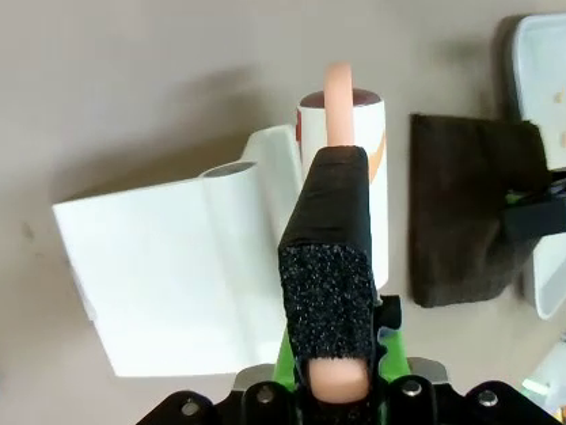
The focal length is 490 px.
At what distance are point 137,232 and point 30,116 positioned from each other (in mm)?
79

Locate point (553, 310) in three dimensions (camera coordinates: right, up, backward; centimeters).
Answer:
(33.7, -12.8, -54.9)

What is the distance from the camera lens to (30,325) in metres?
0.229

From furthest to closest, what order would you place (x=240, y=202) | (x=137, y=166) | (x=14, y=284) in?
(x=137, y=166) → (x=14, y=284) → (x=240, y=202)

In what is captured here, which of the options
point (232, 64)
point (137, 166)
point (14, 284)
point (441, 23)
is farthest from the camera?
point (441, 23)

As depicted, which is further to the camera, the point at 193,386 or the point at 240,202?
the point at 193,386

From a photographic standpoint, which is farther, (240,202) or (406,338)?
(406,338)

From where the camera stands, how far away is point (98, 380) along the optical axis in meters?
0.255

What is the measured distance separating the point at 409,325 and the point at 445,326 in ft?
0.198

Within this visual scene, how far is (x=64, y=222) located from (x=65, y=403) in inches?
4.09

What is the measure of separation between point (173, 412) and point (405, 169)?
321 millimetres

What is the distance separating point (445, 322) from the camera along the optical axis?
450 mm

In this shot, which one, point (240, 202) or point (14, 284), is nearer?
point (240, 202)

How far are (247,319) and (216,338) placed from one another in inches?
1.16

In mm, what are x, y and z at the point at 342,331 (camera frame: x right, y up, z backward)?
(12, -25, -99)

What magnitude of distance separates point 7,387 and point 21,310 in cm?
4.5

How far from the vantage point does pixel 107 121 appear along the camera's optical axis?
242 millimetres

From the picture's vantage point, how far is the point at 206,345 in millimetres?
237

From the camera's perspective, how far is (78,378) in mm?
247

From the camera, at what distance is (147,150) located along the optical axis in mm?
257

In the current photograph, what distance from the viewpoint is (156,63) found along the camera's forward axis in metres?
0.253

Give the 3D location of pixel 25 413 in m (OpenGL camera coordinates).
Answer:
(-0.141, -0.112, -0.229)

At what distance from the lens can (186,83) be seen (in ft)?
0.871
